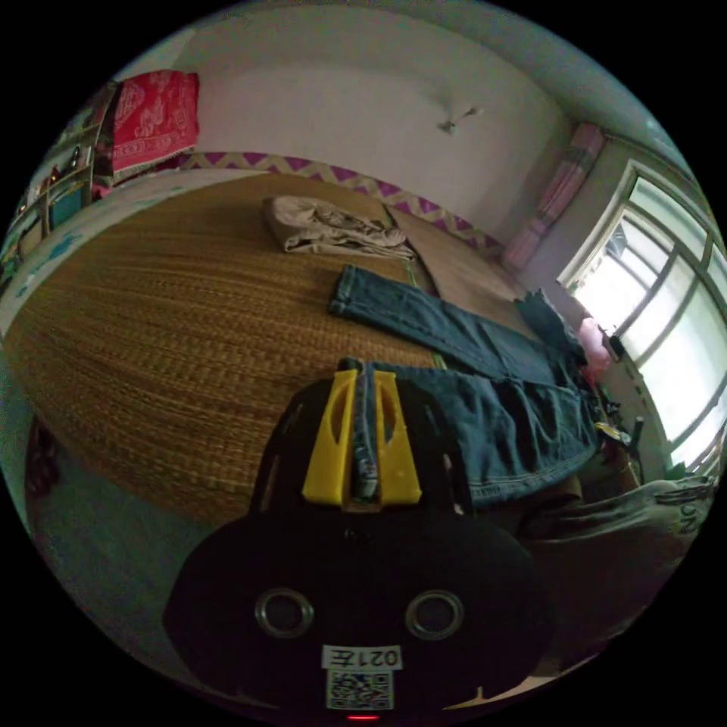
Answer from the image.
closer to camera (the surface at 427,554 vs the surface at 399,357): The surface at 427,554
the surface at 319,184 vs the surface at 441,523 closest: The surface at 441,523
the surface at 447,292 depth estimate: 78.7 cm
